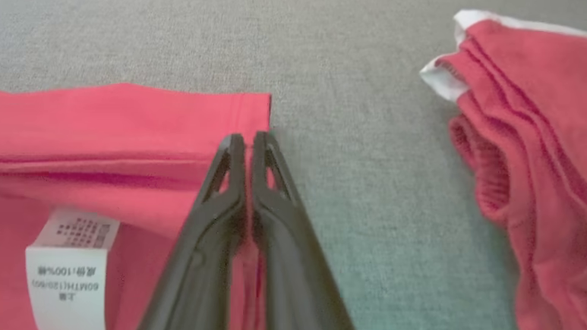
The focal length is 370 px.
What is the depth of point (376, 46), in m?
0.22
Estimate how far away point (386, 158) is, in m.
0.17
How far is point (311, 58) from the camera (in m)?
0.21
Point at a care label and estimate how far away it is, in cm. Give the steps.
Position in the image: (69, 253)
Opposite edges: (27, 276), (107, 280)
Span in pixels = √((107 − 27)² + (280 − 276)²) = 80 px
True span ≈ 2.5 cm
Distance from the camera = focal length × true span / span in pixels = 370 × 2.5 / 80 = 11.6 cm
